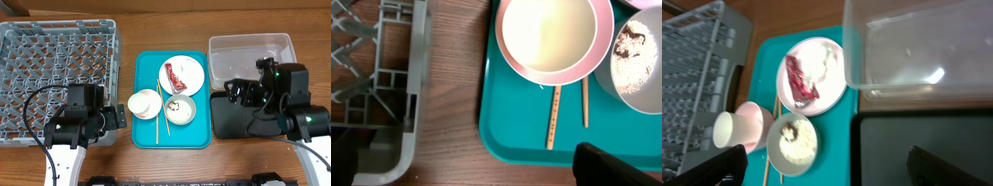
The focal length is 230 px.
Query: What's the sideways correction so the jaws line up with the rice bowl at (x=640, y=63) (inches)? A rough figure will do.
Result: right 9
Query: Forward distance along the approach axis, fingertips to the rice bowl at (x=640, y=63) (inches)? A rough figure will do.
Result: 8
